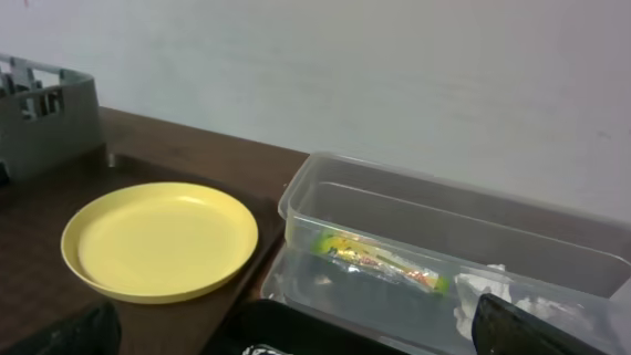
Distance from the jaw tips to the yellow plate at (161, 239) along the approach axis? In centimeters, please. Tell me briefly.
About 25.0 centimetres, forward only.

The gripper needs to line up with the yellow plate; what side-to-side move does that take? In centimeters, please. Tell me briefly.
Roughly 13.5 centimetres left for the yellow plate.

